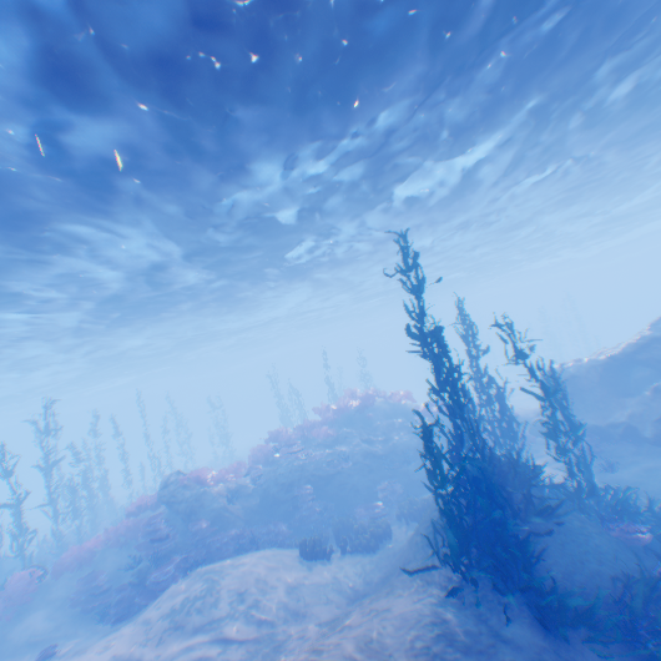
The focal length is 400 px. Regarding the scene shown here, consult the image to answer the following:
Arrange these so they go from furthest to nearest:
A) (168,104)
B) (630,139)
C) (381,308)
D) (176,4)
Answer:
(381,308) → (630,139) → (168,104) → (176,4)

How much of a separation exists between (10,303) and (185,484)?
11.4m

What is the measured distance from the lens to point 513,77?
1146 cm

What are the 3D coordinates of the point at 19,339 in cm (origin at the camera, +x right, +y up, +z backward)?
(-1876, -52, -2289)

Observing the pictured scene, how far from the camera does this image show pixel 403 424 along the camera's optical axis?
21.3 metres

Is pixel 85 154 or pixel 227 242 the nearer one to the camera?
pixel 85 154

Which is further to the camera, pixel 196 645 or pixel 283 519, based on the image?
pixel 283 519

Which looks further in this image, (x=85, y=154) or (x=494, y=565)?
(x=85, y=154)

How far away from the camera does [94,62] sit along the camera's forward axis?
276 inches

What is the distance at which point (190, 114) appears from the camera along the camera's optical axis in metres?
9.05

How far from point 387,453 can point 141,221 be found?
14709mm

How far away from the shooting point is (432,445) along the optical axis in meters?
8.25

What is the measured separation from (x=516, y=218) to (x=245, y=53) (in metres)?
24.4

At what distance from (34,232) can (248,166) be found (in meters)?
7.23

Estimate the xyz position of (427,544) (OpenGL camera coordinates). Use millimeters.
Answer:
(2064, -4642, -9159)

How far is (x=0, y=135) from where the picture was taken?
7.98 m

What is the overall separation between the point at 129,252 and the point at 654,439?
2009cm

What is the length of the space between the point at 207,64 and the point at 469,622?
36.9ft

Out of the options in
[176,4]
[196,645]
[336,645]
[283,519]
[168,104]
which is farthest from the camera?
[283,519]

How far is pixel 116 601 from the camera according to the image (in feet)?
42.2

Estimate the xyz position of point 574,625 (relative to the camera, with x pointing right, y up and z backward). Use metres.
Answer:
(3.82, -4.63, -6.84)

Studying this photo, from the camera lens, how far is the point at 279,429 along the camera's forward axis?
22924 millimetres

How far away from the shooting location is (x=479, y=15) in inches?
345
